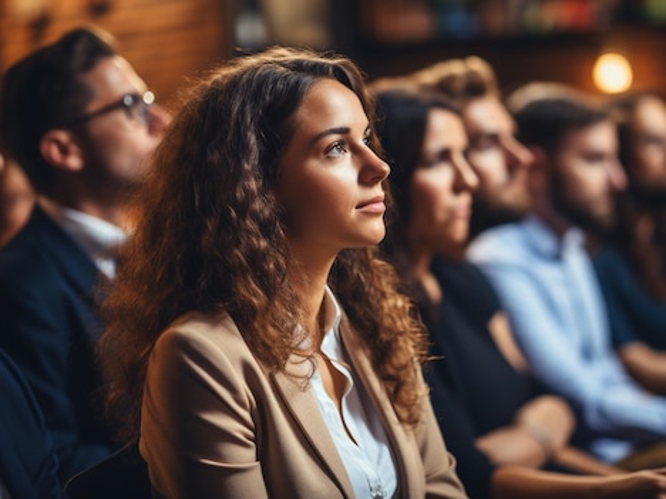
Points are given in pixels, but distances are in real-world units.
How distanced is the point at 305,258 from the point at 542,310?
1467mm

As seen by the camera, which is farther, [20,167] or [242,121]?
[20,167]

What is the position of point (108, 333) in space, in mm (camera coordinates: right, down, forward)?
(-369, 138, 1627)

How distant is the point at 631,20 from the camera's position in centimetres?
615

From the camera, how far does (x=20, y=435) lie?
1.61 metres

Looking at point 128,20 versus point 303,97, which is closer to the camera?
point 303,97

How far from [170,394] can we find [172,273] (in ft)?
0.67

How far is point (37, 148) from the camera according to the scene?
227 centimetres

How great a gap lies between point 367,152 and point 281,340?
1.06 feet

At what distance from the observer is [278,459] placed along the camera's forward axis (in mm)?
1459

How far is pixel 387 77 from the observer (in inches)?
259

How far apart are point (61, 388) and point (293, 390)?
24.6 inches

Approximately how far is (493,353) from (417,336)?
2.33 ft

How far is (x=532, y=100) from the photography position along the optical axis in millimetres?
3415

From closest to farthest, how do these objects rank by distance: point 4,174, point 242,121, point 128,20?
1. point 242,121
2. point 4,174
3. point 128,20

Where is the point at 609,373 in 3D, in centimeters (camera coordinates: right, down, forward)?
(87, 39, 306)

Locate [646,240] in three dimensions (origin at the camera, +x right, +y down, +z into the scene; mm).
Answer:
(1151, -31, 3574)

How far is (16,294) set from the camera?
193 centimetres

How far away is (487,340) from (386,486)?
955mm

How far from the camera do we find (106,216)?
2.26 metres

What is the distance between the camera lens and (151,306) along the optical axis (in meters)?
1.53

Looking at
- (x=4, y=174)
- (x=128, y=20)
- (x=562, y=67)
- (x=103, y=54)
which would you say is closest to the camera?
(x=103, y=54)
